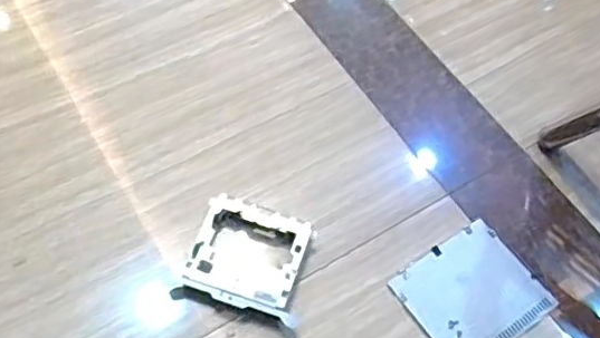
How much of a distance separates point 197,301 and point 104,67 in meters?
0.424

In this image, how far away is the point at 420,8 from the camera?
110.6 cm

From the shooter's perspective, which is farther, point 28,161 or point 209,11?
point 209,11

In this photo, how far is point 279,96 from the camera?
1.005 metres

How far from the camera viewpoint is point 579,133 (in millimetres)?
991

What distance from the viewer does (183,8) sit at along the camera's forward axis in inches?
43.25

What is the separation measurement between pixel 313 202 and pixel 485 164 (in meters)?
0.275

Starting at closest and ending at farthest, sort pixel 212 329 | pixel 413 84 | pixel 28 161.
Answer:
pixel 212 329, pixel 28 161, pixel 413 84

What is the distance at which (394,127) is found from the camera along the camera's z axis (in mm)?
998

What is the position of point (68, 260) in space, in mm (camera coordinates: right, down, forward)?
(-306, 121, 853)

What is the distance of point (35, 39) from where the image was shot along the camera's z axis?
3.452 ft

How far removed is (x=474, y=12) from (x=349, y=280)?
523 millimetres

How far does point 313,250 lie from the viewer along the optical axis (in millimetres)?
867

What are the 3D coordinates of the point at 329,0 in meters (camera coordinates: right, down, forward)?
(0.050, -0.292, 1.119)

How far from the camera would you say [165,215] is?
0.874 metres

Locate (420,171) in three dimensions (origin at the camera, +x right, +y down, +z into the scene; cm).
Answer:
(18.1, 0.3, 96.6)

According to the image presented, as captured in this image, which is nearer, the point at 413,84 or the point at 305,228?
the point at 305,228

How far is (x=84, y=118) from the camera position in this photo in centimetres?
95.4

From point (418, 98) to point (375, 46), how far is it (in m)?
0.124

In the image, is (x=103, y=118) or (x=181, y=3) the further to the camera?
(x=181, y=3)

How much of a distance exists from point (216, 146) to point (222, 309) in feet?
0.807

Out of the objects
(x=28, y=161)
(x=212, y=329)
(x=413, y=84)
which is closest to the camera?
(x=212, y=329)

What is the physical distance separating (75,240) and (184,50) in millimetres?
349
